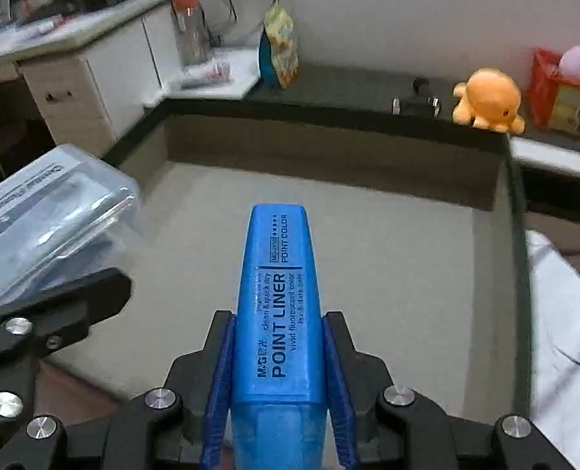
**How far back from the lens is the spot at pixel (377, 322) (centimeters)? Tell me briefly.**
The spot at pixel (377, 322) is at a depth of 21.5 cm.

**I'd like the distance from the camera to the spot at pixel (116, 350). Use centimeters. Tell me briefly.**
From where the picture was taken, the spot at pixel (116, 350) is about 21.1 cm away.

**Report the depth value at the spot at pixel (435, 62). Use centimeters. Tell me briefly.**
The spot at pixel (435, 62) lies at roughly 106.6 cm from the camera.

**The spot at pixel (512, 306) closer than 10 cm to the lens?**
No.

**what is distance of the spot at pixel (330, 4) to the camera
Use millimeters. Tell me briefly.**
Relative to the camera, the spot at pixel (330, 4) sits at a depth of 1050 mm.

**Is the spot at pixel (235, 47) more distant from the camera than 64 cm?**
Yes.

